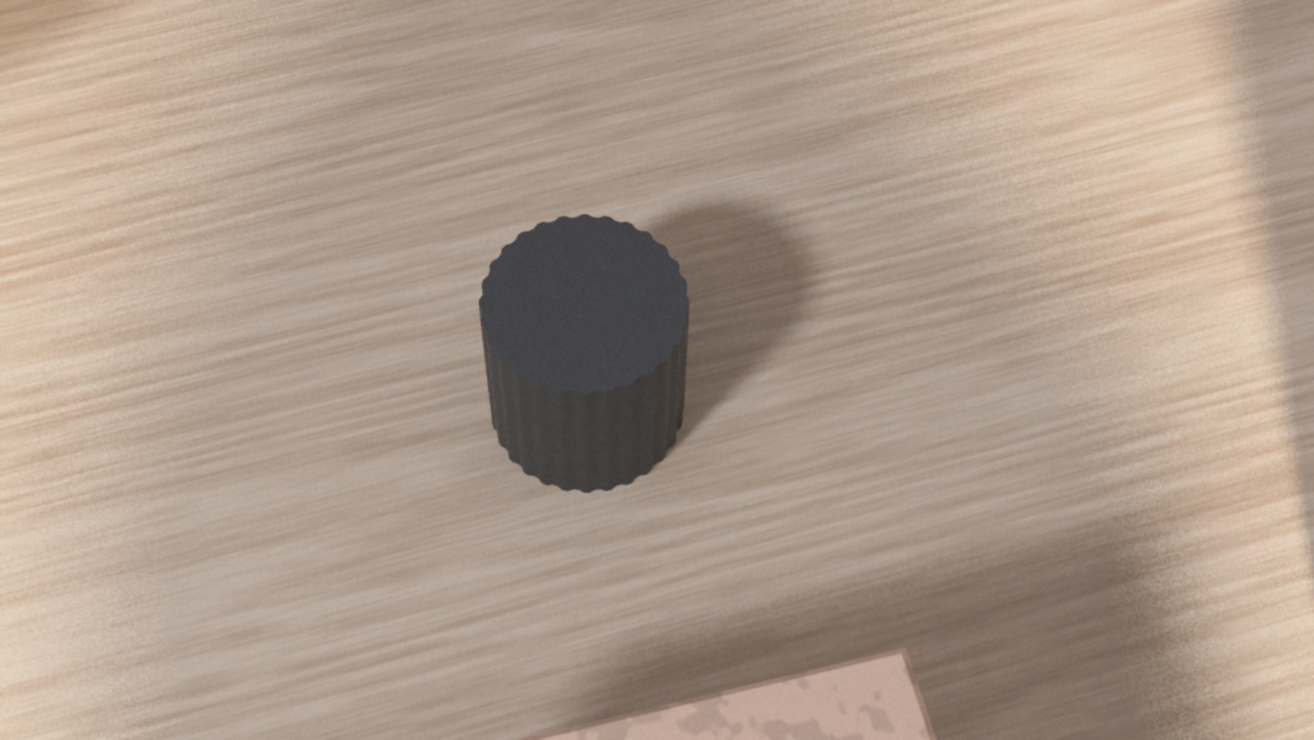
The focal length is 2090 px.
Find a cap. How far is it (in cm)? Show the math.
Pixel: (585, 351)
Opposite edges: (575, 216), (602, 489)
Size in pixels = √((602 − 575)² + (489 − 216)²) = 274 px
Real size ≈ 3.7 cm
Distance = focal length × real size / size in pixels = 2090 × 3.7 / 274 = 28.2 cm
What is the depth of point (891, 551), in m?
0.28
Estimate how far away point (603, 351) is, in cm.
26.2
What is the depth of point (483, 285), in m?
0.27
